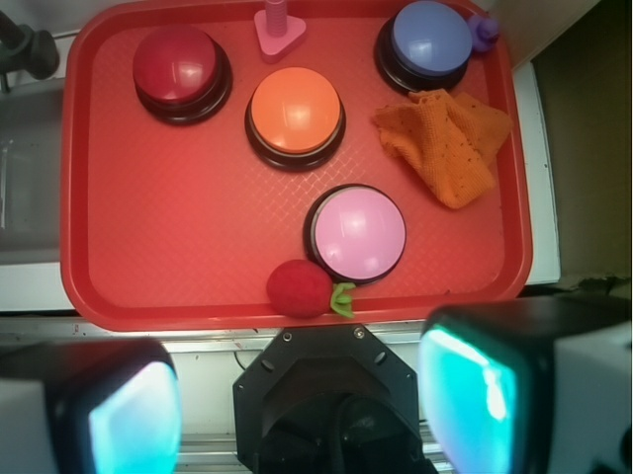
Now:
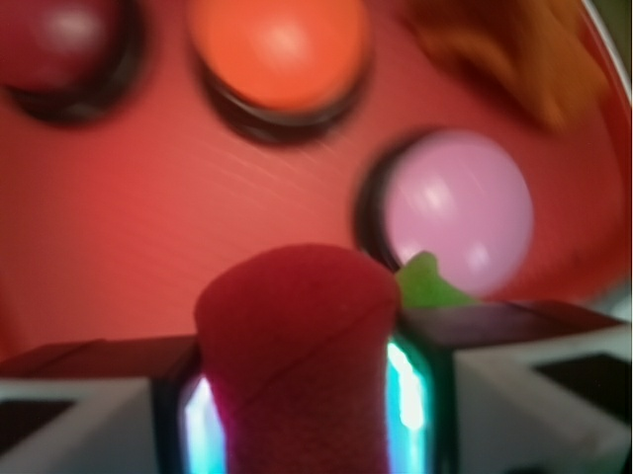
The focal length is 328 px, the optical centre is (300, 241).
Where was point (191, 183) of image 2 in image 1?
[223, 175]
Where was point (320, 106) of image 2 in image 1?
[301, 155]
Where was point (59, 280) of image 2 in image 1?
[130, 204]
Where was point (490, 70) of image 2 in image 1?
[410, 163]
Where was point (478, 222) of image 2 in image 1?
[367, 242]
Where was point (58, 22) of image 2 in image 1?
[183, 69]
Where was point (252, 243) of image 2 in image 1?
[244, 219]
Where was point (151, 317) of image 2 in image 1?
[173, 241]
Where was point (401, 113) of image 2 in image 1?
[355, 173]
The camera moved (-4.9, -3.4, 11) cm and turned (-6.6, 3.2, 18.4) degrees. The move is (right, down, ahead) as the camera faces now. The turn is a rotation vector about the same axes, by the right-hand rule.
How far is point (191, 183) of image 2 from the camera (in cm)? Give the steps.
Match in image 1: (223, 175)
Lens distortion: small
Corrected for the turn = (223, 175) rotated by (6.6, -3.2, -18.4) degrees = (177, 166)
Parallax in y = 166 − 183 = -17 px
Pixels from centre = 166 − 241 = -75 px
Depth = (focal length × move down − pixels from centre × move ahead) ÷ parallax = (328 × (-3.4) − (-75) × 11) ÷ (-17) = (-1115.2 − (-825)) ÷ (-17) = -290.2 ÷ (-17) = 17.1 cm
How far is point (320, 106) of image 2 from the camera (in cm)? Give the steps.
Match in image 1: (301, 155)
Lens distortion: small
Corrected for the turn = (301, 155) rotated by (6.6, -3.2, -18.4) degrees = (248, 121)
Parallax in x = 248 − 320 = -72 px
Pixels from centre = 248 − 300 = -52 px
Depth = (focal length × move right − pixels from centre × move ahead) ÷ parallax = (328 × (-4.9) − (-52) × 11) ÷ (-72) = (-1607.2 − (-572)) ÷ (-72) = -1035.2 ÷ (-72) = 14.4 cm
